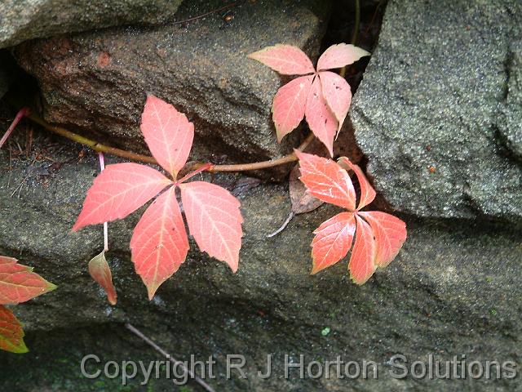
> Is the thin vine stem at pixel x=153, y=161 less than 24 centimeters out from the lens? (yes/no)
no
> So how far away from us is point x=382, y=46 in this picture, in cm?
53 centimeters from the camera.
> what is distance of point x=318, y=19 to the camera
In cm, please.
Roughly 57 centimeters from the viewpoint.
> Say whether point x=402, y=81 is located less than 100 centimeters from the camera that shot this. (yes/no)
yes
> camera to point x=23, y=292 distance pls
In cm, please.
51 centimeters from the camera.
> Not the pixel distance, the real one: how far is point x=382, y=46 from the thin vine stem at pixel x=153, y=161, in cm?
Estimated: 18 centimeters.
